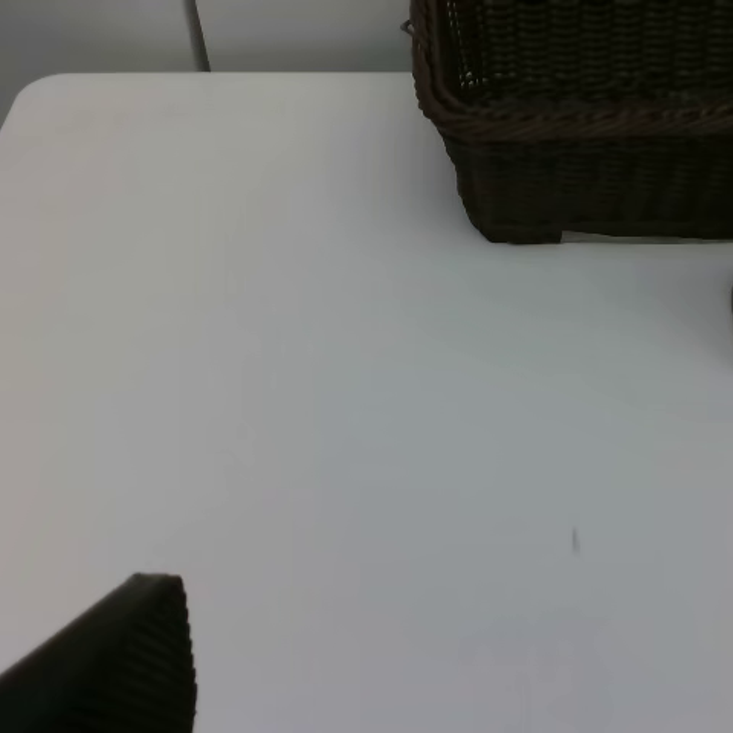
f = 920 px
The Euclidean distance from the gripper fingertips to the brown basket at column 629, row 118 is 37.3 cm.
